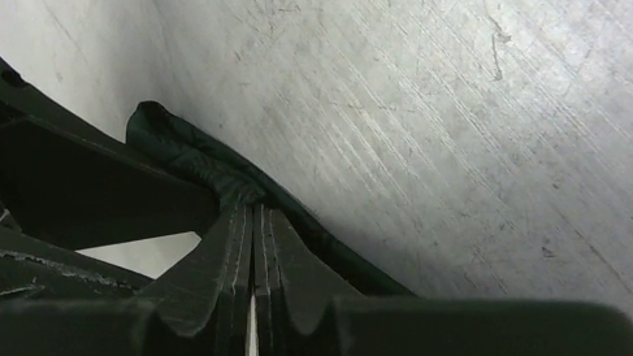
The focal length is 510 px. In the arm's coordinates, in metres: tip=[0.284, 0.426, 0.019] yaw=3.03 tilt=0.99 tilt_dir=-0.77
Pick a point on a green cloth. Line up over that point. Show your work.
Green cloth: at (181, 147)
Going straight down, the gripper lands at: (244, 209)
Error right in the picture ~ -0.037 m
Error up in the picture ~ 0.009 m
Picture right, in the arm's axes = (cos(yaw), sin(yaw)) = (cos(3.03), sin(3.03)) = (-0.994, 0.111)
Picture up, in the arm's axes = (-sin(yaw), cos(yaw)) = (-0.111, -0.994)
Move = error right * picture right + error up * picture up = -0.037 * (-0.994, 0.111) + 0.009 * (-0.111, -0.994) = (0.036, -0.013) m
New position = tip + move = (0.284, 0.426) + (0.036, -0.013) = (0.320, 0.413) m
Length of the move = sqrt(0.036**2 + (-0.013)**2) = 0.038 m
Already lined up (within 0.02 m)? 0.038 >= 0.02, so no
